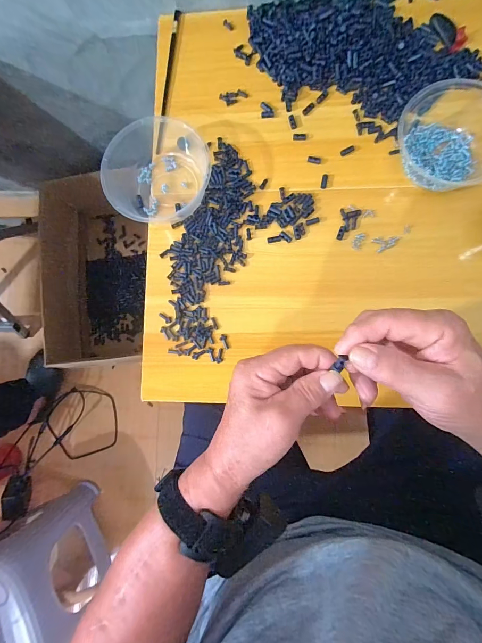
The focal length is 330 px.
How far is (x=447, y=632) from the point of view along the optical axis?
0.239 m

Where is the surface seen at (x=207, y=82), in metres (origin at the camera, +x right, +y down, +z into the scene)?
(-0.051, -0.358, 0.490)

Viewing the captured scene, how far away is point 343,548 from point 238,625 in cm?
10.6

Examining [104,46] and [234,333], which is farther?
[104,46]

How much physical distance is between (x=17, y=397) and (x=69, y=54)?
2.658ft

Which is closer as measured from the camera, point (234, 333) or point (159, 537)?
point (159, 537)

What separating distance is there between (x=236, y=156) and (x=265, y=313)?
0.755 feet

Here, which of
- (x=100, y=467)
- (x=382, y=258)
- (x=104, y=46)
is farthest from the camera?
(x=100, y=467)

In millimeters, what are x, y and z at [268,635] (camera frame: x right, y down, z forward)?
(20, 234, 243)

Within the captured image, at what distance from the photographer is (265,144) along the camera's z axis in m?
0.469

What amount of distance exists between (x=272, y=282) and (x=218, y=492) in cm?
28.2

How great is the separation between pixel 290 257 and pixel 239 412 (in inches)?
10.59

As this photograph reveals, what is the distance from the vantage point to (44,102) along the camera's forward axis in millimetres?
709

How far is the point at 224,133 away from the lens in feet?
1.566

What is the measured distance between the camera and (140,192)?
0.480m

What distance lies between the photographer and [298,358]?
0.249m

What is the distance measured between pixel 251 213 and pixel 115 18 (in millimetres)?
407

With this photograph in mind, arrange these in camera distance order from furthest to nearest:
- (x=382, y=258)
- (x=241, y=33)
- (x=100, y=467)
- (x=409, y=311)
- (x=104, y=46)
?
1. (x=100, y=467)
2. (x=104, y=46)
3. (x=241, y=33)
4. (x=382, y=258)
5. (x=409, y=311)

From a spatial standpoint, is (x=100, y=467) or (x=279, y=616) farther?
(x=100, y=467)

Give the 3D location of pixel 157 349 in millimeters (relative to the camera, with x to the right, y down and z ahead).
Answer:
(-116, 39, 457)

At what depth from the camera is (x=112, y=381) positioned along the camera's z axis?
995 millimetres

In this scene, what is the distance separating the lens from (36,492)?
3.012 ft

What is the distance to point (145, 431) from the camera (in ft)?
3.170
